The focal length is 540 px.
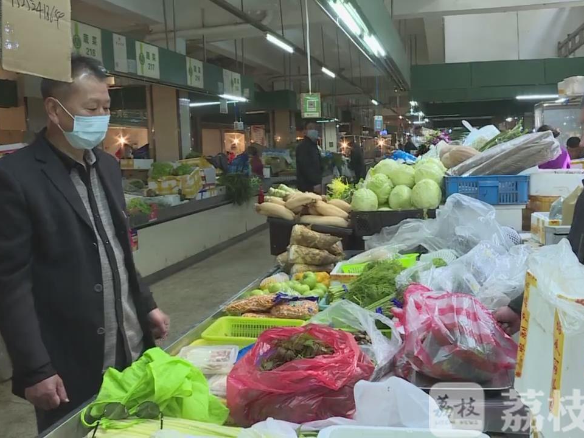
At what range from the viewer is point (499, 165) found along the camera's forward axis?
11.7 feet

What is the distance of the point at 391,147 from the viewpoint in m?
23.4

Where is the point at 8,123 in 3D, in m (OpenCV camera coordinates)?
(-5.12, -1.72, 9.87)

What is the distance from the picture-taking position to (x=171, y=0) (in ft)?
27.7

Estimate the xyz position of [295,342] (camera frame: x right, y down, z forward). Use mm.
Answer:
(10, 352, 1555)

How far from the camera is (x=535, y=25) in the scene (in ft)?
36.5

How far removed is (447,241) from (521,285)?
1.02 metres

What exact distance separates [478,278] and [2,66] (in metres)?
1.88

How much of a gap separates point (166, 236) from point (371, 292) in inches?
209

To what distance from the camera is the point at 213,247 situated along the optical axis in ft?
28.9

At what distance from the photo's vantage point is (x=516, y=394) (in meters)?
1.44

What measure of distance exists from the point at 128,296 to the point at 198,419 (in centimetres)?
79

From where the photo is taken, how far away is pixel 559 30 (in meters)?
11.5

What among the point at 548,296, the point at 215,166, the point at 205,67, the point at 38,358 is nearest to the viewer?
the point at 548,296

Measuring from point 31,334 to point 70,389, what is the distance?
1.01 ft

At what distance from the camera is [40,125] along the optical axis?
33.1 feet

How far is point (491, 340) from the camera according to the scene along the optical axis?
154 cm

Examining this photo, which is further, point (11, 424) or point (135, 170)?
point (135, 170)

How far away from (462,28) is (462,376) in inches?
414

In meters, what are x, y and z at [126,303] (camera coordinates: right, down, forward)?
(-0.62, 0.32, 2.04)

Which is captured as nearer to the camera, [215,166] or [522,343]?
[522,343]

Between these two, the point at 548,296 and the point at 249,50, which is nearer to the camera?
the point at 548,296

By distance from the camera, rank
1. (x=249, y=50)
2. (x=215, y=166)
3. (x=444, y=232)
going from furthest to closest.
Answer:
(x=249, y=50)
(x=215, y=166)
(x=444, y=232)
